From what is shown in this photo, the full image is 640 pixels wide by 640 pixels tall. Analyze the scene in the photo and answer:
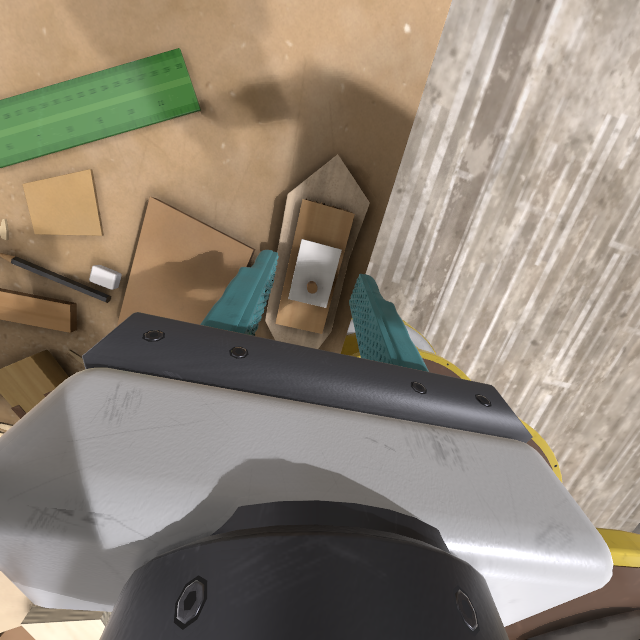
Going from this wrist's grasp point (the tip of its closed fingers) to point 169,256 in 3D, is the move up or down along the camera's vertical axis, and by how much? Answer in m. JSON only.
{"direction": "up", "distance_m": 0.028}

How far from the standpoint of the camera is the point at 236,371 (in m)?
0.06

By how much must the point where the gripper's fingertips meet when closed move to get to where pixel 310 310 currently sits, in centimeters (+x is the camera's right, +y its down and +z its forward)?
(-0.6, 2.0, 6.1)

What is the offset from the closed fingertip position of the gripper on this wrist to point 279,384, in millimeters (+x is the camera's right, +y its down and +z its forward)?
(-6, 44, -121)

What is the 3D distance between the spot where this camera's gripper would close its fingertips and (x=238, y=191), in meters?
0.12

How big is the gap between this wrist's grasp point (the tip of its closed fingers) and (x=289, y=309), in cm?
6.7

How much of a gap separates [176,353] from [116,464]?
27 millimetres

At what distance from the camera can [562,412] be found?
132.0 cm

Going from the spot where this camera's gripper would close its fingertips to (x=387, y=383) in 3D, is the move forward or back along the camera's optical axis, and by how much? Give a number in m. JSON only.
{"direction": "back", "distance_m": 0.110}

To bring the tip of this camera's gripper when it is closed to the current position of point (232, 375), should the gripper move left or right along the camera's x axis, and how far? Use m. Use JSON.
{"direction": "left", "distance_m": 0.017}

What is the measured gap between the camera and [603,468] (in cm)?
145.2

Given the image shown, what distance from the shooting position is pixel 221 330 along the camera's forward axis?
0.242 ft

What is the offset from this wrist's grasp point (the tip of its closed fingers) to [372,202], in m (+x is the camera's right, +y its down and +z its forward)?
(0.052, -0.081, 0.063)

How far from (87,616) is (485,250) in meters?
1.35

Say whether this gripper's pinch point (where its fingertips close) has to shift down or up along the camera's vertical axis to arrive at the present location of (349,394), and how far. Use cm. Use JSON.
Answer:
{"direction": "down", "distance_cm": 4.7}

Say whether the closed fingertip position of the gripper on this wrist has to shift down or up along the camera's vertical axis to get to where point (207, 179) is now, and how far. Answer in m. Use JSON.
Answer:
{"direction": "up", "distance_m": 0.094}

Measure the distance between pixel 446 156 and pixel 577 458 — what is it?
1.68 meters

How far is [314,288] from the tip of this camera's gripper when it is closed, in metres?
0.02

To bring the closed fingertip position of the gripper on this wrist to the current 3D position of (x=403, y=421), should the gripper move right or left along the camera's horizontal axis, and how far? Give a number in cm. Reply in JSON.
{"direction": "right", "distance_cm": 2.3}

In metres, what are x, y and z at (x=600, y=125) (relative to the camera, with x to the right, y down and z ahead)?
(1.007, -0.698, 0.952)
